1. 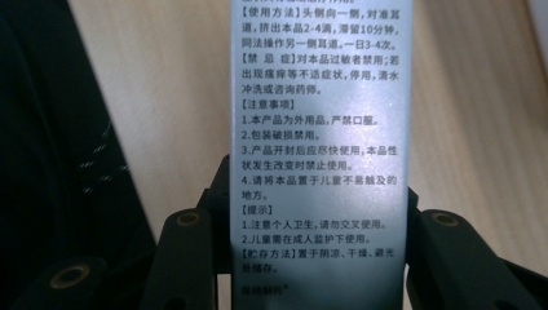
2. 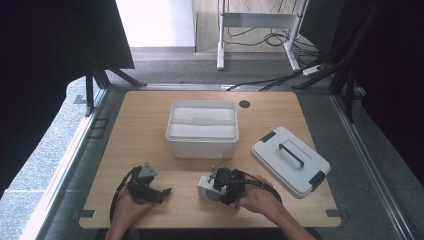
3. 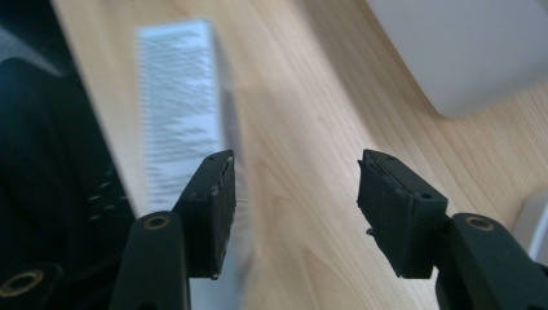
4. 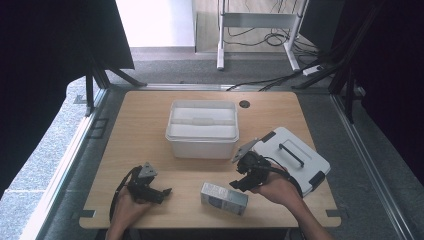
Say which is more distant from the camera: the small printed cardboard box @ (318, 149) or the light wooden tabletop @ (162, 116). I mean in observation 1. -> The light wooden tabletop
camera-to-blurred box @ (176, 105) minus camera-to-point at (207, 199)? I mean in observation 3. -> 59 mm
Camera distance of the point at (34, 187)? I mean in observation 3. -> 239 mm
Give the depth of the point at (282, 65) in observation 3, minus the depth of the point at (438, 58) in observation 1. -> 70 mm
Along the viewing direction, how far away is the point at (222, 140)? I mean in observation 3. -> 130 mm
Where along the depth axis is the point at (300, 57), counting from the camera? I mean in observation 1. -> 65 mm
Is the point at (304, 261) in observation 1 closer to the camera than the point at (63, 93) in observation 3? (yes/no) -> Yes
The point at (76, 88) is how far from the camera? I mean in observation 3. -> 275 mm
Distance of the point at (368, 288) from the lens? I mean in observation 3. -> 194 mm
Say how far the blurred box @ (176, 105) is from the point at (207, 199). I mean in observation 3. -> 74 mm
